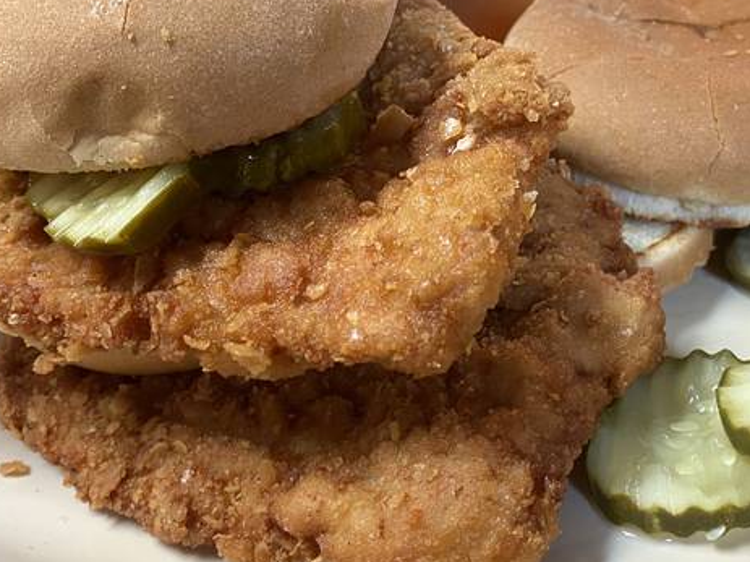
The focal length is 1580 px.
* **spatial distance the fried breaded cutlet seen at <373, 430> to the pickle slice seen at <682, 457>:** 71 millimeters
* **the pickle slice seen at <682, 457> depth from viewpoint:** 358 millimeters
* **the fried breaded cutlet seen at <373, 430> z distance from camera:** 349 millimeters
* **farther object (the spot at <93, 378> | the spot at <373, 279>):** the spot at <93, 378>
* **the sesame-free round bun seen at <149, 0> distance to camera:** 333 millimeters
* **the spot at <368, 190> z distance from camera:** 355 millimeters
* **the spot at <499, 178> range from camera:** 343 millimeters
